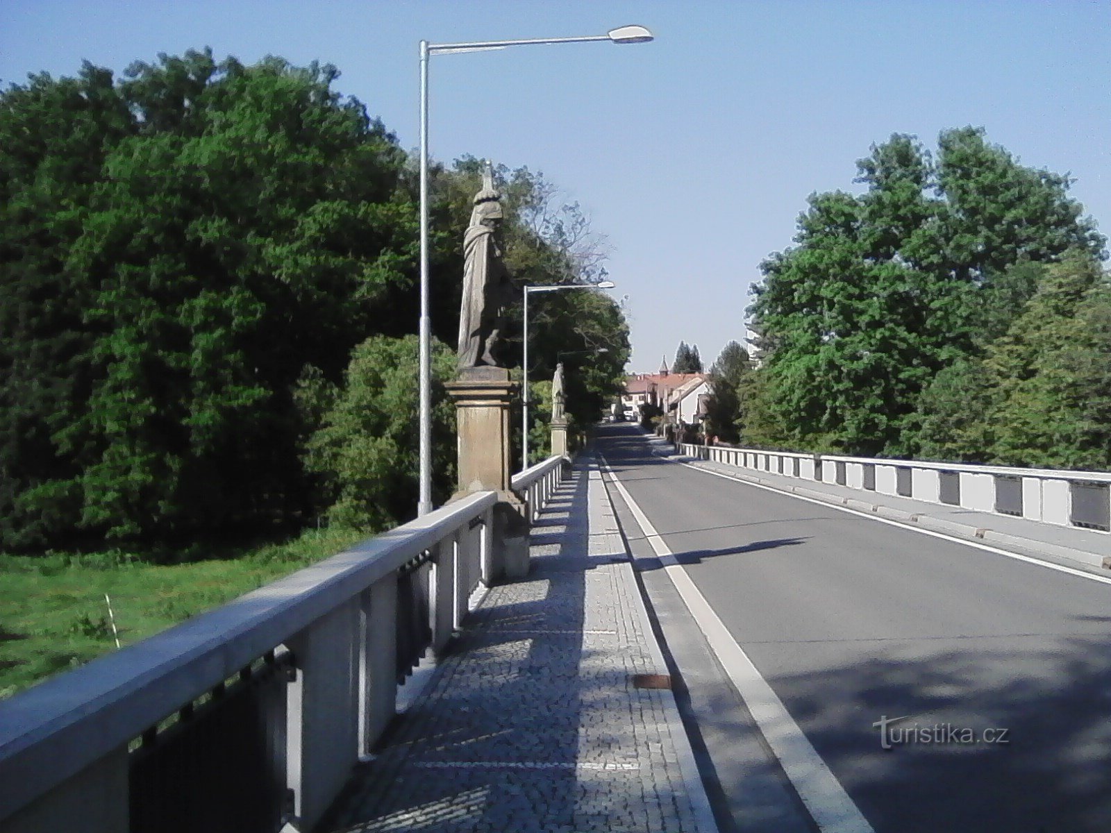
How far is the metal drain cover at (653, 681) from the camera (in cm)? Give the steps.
Opposite edges: (631, 681), (670, 681)
Real span ≈ 26.7 cm
Apparent span = 670 − 631 = 39 px
Focal length ≈ 1240 px
Depth = focal length × real span ÷ apparent span = 1240 × 26.7 ÷ 39 = 848.9 cm
